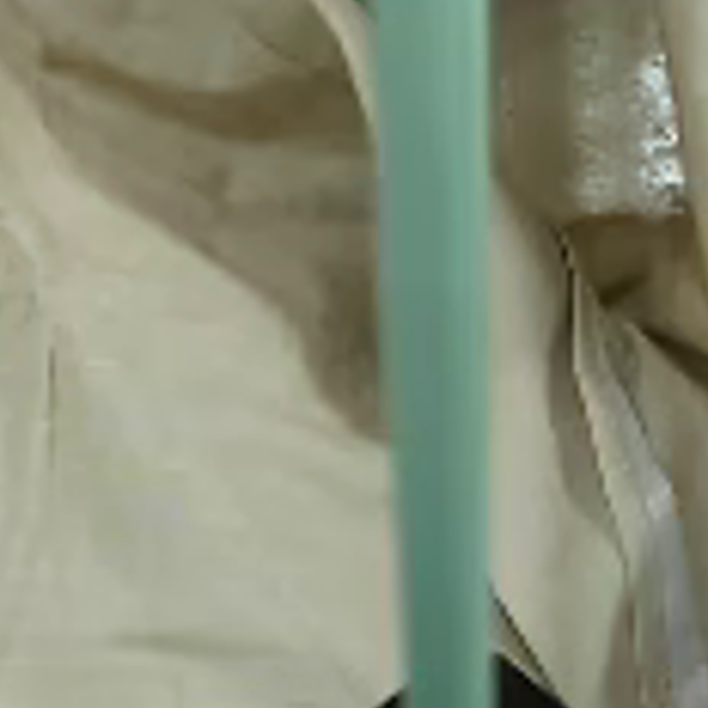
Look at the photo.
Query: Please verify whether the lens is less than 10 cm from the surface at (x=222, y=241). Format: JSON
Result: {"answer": false}
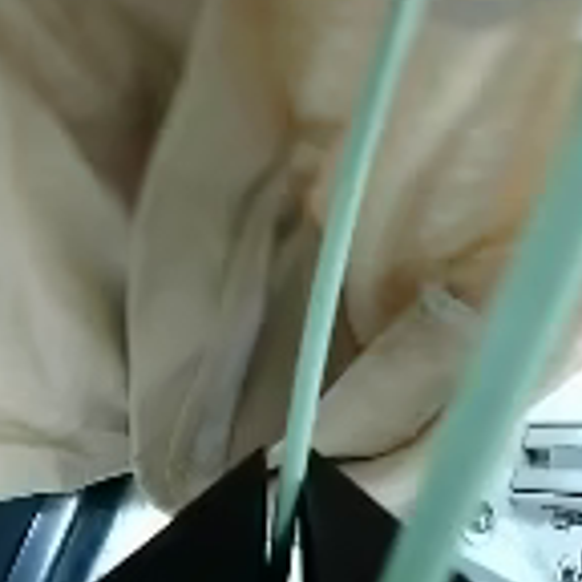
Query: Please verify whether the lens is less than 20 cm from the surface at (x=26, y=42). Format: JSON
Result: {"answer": false}
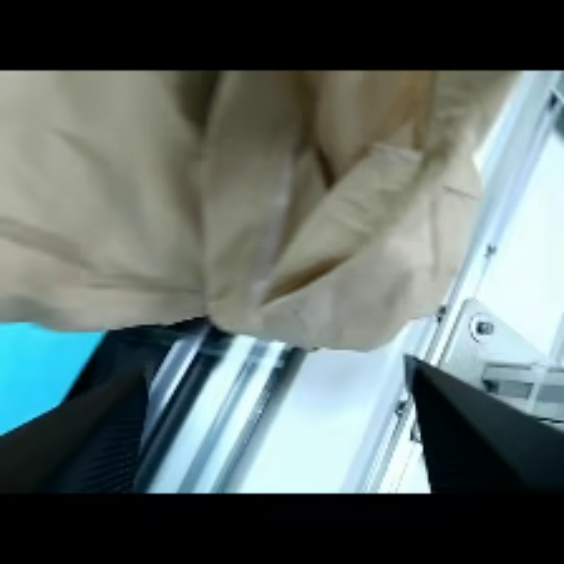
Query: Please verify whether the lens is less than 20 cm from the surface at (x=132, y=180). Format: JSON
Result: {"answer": false}
